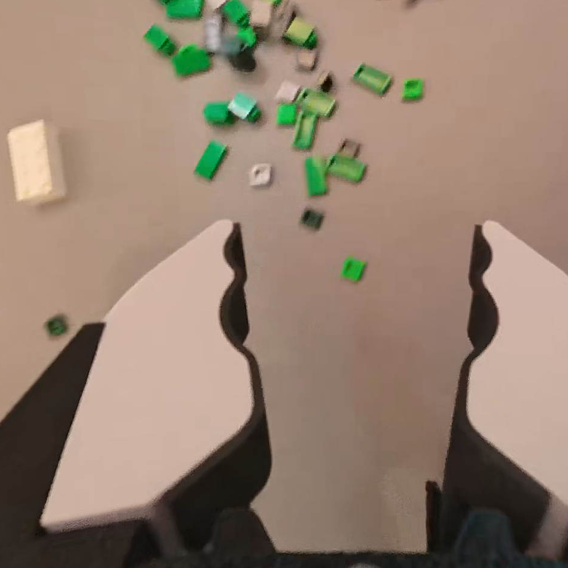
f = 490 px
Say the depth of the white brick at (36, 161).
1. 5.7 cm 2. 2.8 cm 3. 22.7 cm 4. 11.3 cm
3.
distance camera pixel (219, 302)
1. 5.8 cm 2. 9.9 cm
2.
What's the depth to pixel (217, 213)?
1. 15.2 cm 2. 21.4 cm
2.
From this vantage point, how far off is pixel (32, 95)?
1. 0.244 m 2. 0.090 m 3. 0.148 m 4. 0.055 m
1.
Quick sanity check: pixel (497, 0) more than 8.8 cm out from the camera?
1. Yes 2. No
1.
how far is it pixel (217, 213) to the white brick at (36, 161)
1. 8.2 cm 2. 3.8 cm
1.
